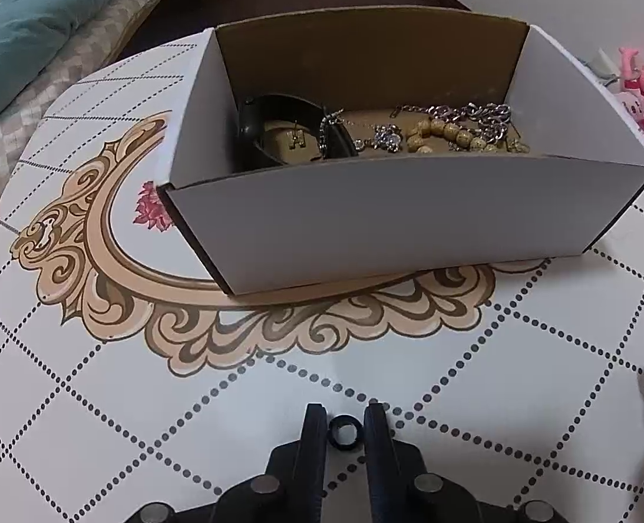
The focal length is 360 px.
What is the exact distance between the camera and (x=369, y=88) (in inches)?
7.56

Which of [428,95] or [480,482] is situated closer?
[480,482]

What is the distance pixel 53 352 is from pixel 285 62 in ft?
0.630

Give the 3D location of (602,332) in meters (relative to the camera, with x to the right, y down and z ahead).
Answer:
(0.132, 0.028, 0.131)

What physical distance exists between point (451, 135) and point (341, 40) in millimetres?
80

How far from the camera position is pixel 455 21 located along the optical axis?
155 mm

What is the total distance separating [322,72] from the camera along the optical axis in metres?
0.180

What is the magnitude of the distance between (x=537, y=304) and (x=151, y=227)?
193mm

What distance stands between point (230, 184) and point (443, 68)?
0.518 ft

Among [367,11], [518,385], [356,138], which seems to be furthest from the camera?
[356,138]

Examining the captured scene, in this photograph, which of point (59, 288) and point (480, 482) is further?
point (59, 288)

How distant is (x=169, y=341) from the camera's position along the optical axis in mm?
144

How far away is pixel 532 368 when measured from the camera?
12.7cm

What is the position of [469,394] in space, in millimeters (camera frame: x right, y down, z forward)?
(57, 50, 124)

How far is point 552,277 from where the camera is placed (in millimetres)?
147

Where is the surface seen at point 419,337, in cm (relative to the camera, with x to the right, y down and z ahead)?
(3.9, 2.9, 13.8)

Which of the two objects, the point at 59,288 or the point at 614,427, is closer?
the point at 614,427

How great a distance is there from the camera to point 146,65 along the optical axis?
0.283 meters

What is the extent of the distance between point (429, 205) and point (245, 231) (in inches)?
2.30

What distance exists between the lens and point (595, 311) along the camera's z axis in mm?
136

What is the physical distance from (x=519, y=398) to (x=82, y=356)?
0.198 m

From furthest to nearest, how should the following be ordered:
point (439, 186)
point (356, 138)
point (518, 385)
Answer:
point (356, 138)
point (518, 385)
point (439, 186)

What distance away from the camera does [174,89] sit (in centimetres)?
24.8
